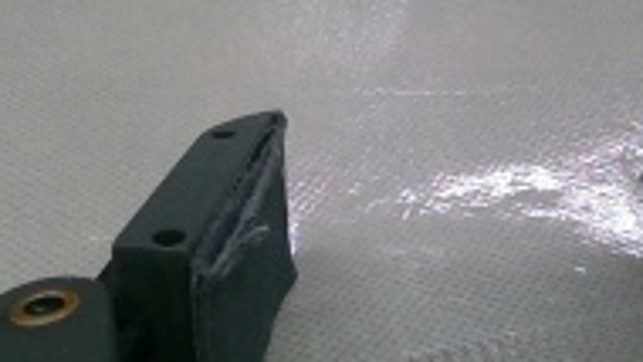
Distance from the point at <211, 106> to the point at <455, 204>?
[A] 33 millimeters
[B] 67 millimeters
[B] 67 millimeters
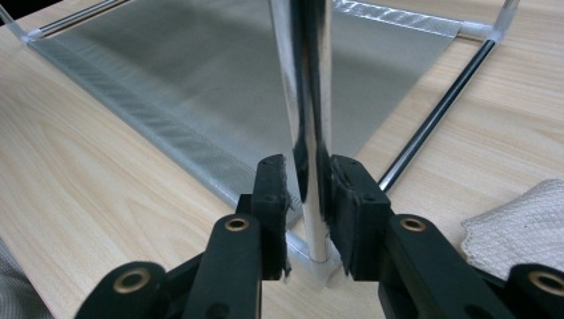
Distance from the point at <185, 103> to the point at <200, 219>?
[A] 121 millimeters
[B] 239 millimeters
[A] 121 millimeters
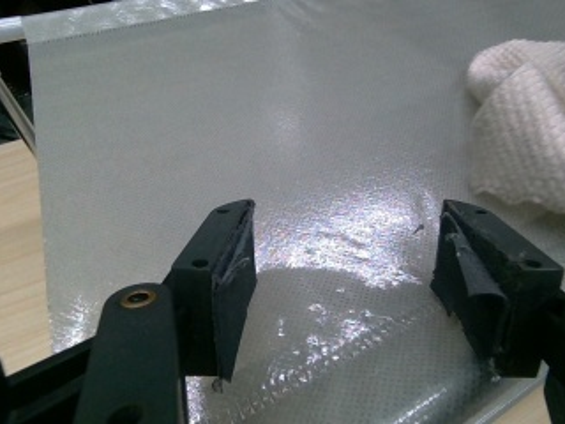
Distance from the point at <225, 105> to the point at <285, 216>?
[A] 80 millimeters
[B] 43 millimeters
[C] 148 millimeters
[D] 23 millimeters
[A] 80 millimeters
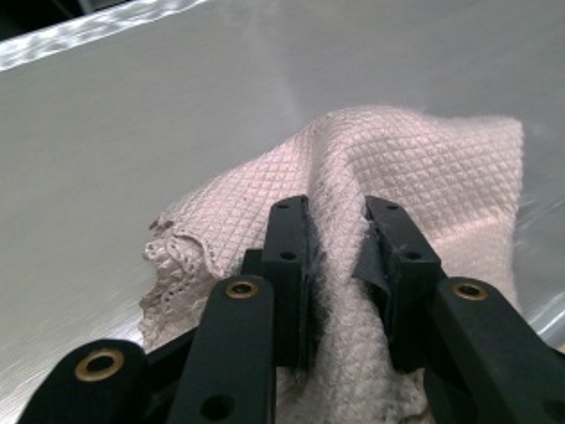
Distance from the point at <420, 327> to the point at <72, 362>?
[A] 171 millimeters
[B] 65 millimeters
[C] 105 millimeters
[B] 65 millimeters
